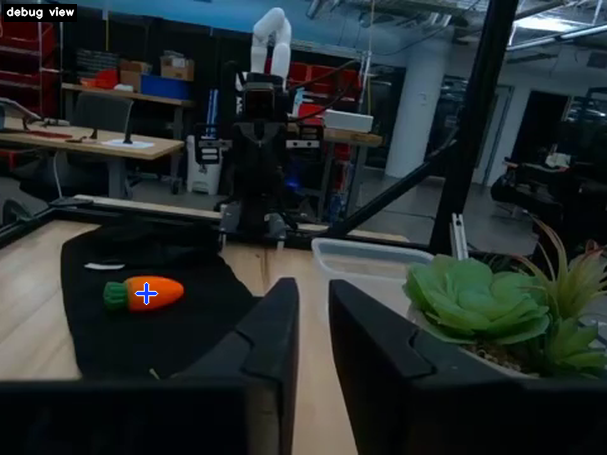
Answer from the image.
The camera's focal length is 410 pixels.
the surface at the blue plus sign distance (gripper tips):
405 mm
